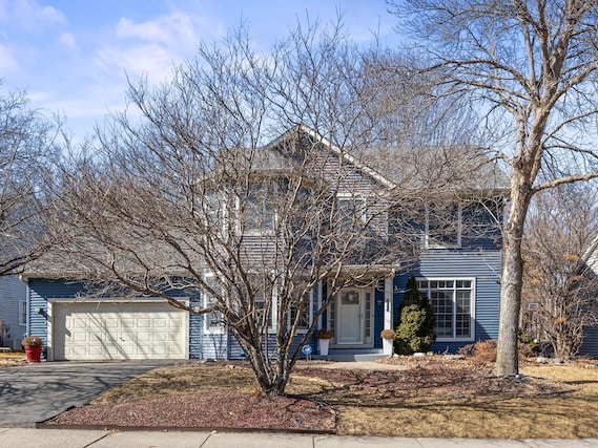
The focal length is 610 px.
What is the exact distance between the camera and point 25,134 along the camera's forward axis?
13.9 m

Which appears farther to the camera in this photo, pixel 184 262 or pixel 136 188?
pixel 184 262

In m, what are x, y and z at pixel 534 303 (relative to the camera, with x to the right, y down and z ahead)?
(7.38, 2.51, 19.23)

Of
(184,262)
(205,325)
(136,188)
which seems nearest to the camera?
(136,188)

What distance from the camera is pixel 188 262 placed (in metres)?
9.22

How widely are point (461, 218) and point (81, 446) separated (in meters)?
11.9

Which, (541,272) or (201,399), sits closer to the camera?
(201,399)

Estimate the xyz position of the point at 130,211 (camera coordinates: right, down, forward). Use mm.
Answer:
(-2580, -194, 9266)

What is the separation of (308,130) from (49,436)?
6.24m

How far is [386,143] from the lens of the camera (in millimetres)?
10864

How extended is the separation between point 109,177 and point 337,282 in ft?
32.6

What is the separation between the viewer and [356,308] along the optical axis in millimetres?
18965

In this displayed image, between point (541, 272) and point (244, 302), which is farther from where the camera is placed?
point (541, 272)

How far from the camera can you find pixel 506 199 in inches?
591

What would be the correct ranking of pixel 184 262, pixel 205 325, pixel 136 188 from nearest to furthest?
pixel 136 188, pixel 184 262, pixel 205 325

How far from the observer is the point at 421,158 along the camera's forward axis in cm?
1124

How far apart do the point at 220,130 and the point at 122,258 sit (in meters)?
2.94

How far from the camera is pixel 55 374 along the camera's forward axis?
1421 cm

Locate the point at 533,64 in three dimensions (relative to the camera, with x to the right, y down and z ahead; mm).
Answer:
(5014, -3419, 13112)

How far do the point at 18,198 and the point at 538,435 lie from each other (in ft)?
36.6

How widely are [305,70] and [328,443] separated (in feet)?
19.3

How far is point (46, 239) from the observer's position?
39.2ft

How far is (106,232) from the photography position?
946cm
